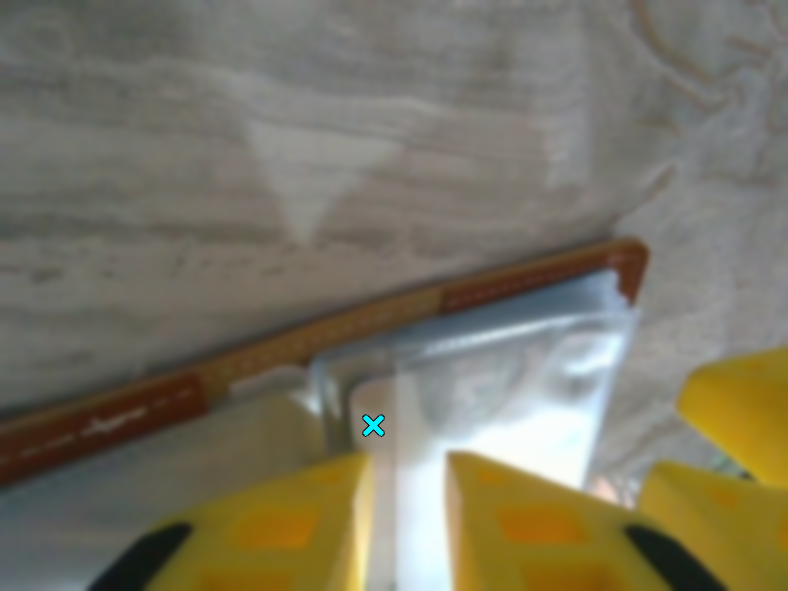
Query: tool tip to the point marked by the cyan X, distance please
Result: 1.5cm
